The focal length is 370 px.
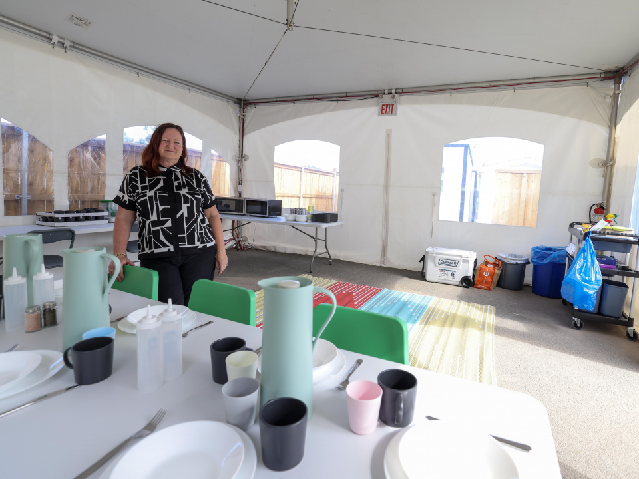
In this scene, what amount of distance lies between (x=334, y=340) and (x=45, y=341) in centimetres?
91

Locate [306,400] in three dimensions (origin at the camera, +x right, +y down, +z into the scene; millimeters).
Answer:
(-26, 313, 708)

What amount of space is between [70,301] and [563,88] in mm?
5329

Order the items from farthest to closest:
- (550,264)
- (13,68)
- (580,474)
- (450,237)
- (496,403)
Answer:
(450,237) > (550,264) > (13,68) > (580,474) > (496,403)

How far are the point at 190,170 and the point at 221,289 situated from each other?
2.52 ft

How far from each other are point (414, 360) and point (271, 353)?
204 centimetres

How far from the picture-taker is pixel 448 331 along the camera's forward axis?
120 inches

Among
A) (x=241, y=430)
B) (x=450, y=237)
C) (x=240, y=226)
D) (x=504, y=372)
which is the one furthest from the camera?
(x=240, y=226)

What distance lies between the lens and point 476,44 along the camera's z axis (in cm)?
359

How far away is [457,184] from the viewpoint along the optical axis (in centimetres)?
515

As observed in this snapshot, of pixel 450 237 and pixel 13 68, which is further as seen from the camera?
pixel 450 237

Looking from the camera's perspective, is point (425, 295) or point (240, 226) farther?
point (240, 226)

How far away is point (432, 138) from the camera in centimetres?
511

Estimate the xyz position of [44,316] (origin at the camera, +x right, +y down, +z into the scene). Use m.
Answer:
(-0.90, 0.25, 1.15)

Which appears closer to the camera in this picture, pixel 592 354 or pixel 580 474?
pixel 580 474

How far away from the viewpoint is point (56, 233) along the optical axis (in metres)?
2.92

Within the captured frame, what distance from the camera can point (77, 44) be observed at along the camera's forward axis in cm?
383

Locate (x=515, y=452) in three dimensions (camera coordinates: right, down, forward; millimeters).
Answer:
(356, 388, 684)

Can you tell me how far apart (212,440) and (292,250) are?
5.61 metres

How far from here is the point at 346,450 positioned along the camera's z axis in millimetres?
660

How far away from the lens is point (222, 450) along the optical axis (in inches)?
24.6

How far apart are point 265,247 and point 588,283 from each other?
15.3 ft

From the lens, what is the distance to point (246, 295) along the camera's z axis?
1511 mm
